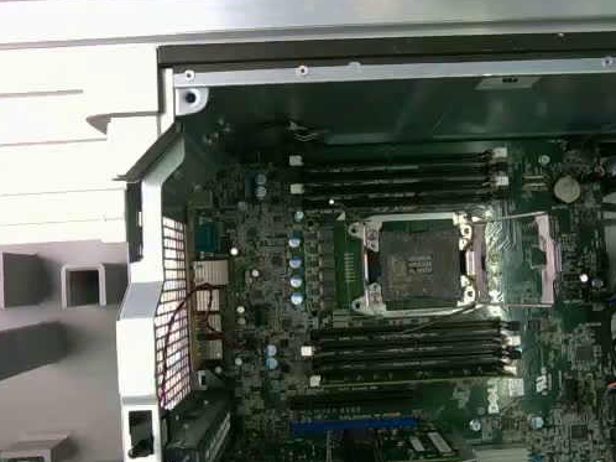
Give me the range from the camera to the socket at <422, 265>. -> ~359mm
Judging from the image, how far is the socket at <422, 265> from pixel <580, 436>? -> ~174mm
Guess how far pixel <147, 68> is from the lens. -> ~219mm
